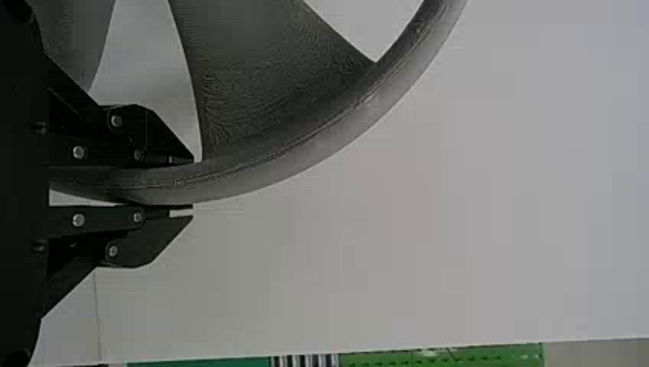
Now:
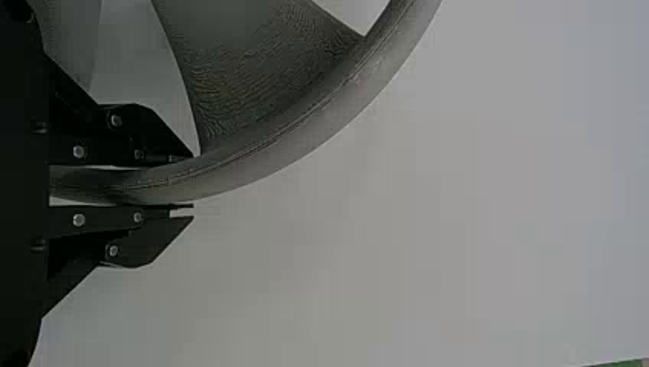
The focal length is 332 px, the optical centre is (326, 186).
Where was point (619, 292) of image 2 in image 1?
[498, 327]
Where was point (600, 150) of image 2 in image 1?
[502, 241]
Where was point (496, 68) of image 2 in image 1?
[449, 180]
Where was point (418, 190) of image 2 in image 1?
[389, 249]
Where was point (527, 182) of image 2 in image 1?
[456, 254]
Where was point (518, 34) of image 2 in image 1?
[465, 162]
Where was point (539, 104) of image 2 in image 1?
[471, 207]
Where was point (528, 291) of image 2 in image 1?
[446, 320]
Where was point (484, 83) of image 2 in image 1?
[440, 189]
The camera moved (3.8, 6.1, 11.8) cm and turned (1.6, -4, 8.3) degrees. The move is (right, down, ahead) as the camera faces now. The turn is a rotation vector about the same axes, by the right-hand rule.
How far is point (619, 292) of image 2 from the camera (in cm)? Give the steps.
Match in image 1: (498, 327)
Lens distortion: small
With the camera's turn undone = (498, 327) rotated by (-1.6, 4, -8.3) degrees = (551, 315)
Parallax in x = 551 - 619 = -68 px
Pixels from centre = 551 - 326 = 225 px
Depth = (focal length * move right - pixels from centre * move ahead) / parallax = (332 * 3.8 - 225 * 11.8) / (-68) = (1261.6 - 2655) / (-68) = -1393.4 / (-68) = 20.5 cm
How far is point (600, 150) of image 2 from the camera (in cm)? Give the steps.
Match in image 1: (502, 241)
Lens distortion: small
With the camera's turn undone = (502, 241) rotated by (-1.6, 4, -8.3) degrees = (541, 224)
Parallax in y = 224 - 150 = 74 px
Pixels from centre = 224 - 186 = 38 px
Depth = (focal length * move down - pixels from centre * move ahead) / parallax = (332 * 6.1 - 38 * 11.8) / 74 = (2025.2 - 448.4) / 74 = 1576.8 / 74 = 21.3 cm
